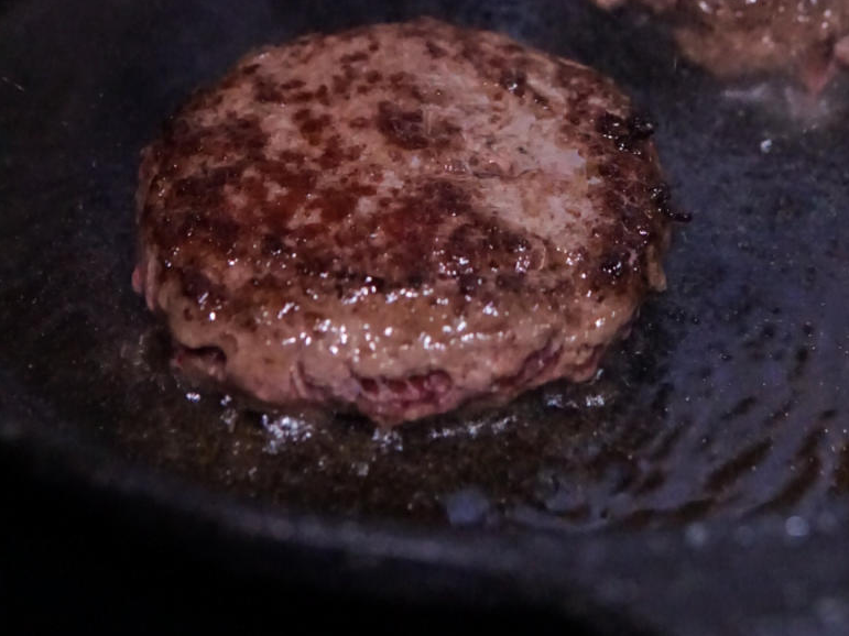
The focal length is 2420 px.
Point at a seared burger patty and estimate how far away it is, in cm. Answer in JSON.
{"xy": [401, 222], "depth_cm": 47.1}
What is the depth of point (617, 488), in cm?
45.4
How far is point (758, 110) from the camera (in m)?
0.518
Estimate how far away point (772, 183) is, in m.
0.503
